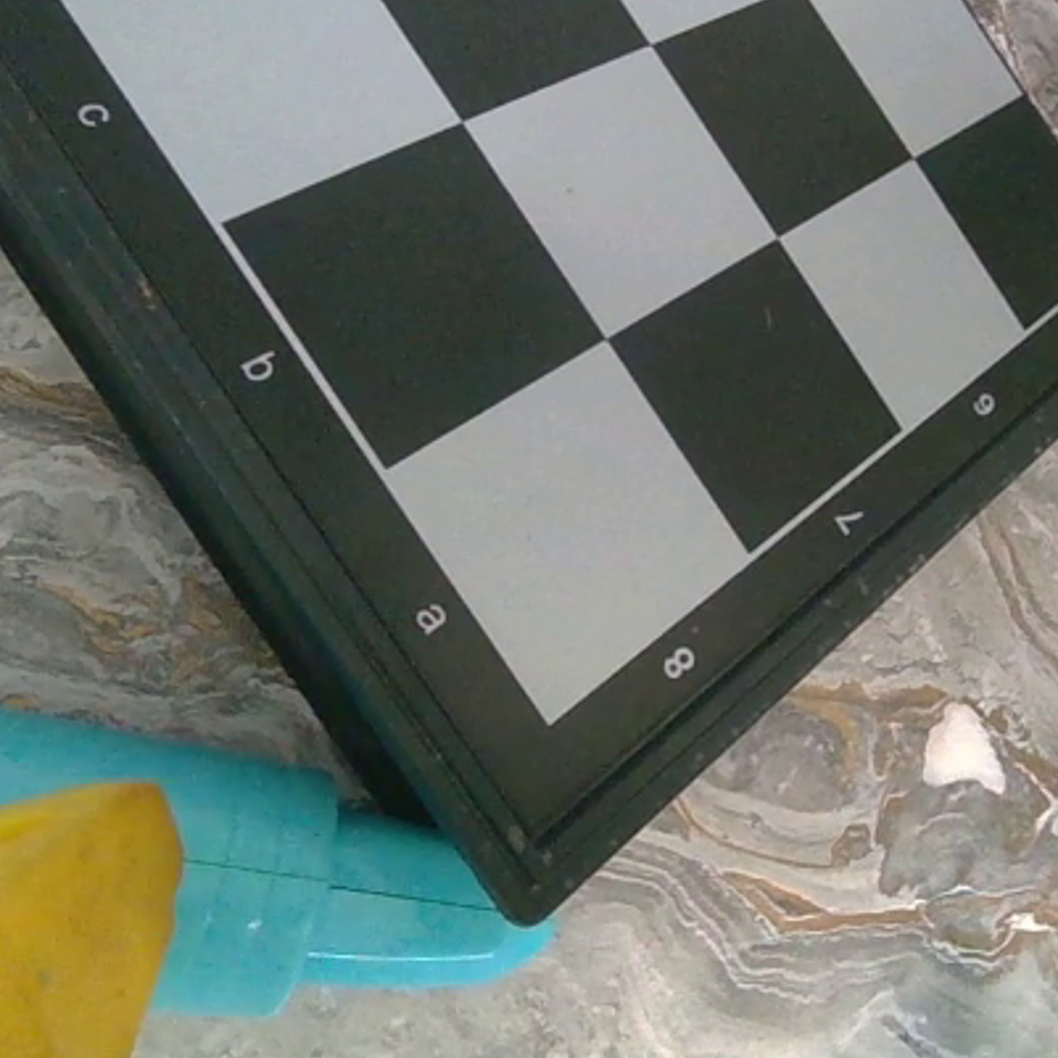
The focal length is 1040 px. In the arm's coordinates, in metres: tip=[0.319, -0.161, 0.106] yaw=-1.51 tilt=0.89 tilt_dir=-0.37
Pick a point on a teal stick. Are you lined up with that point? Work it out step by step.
Teal stick: at (215, 869)
Spot straight below the gripper: (522, 828)
Gap right in the image ≈ -0.035 m
Gap up in the image ≈ -0.005 m
Image right, in the arm's axes = (cos(yaw), sin(yaw)) = (cos(-1.51), sin(-1.51)) = (0.061, -0.998)
Image up, in the arm's axes = (-sin(yaw), cos(yaw)) = (0.998, 0.061)
Move = gap right * image right + gap up * image up = -0.035 * (0.061, -0.998) + (-0.005) * (0.998, 0.061) = (-0.007, 0.035) m
Target = tip + move = (0.319, -0.161) + (-0.007, 0.035) = (0.312, -0.126) m
Length of the move = sqrt((-0.007)^2 + 0.035^2) = 0.036 m
Lined up (within 0.02 m)? 0.036 >= 0.02, so no
